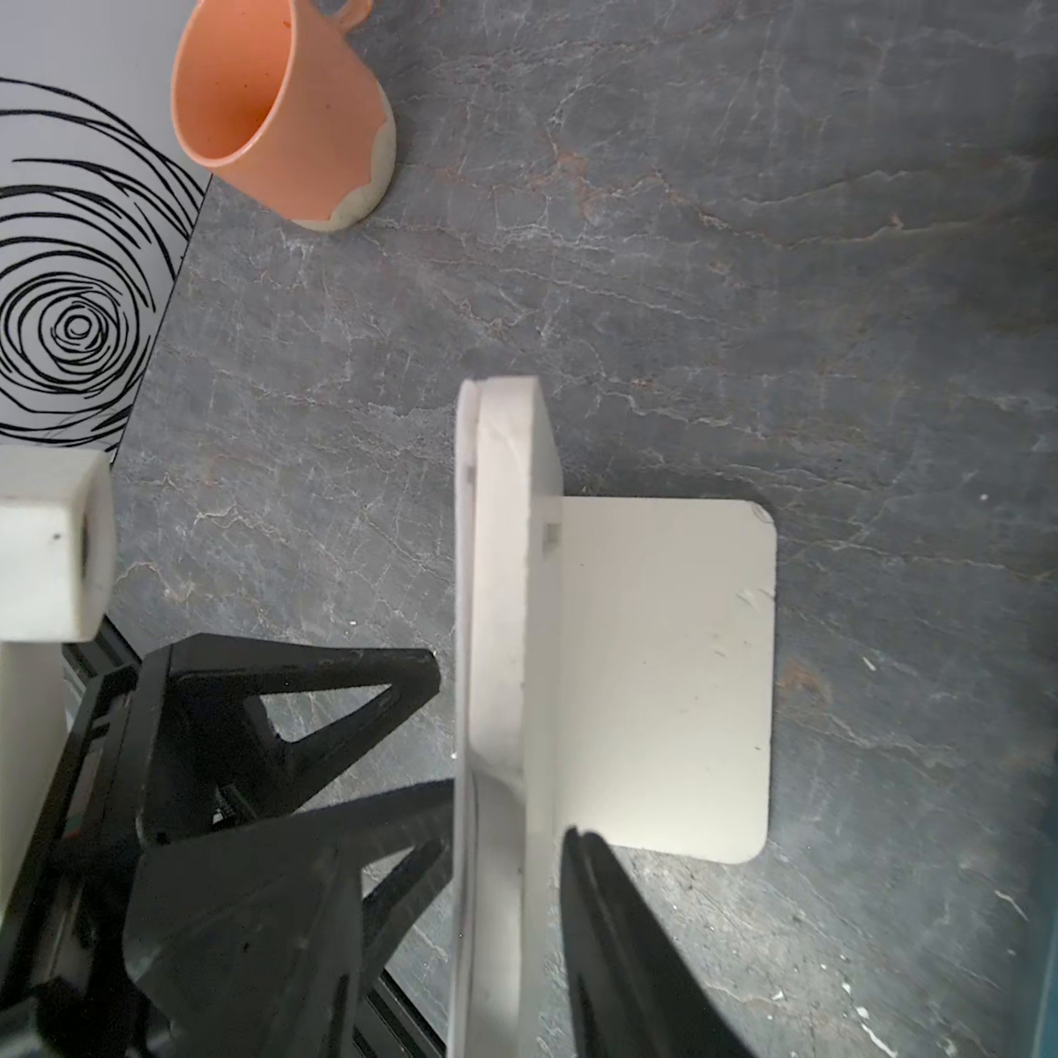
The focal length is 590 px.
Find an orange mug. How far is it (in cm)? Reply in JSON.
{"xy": [279, 104], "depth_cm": 27.3}
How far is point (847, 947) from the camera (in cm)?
24.1
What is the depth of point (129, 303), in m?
0.504
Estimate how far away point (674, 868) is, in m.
0.273
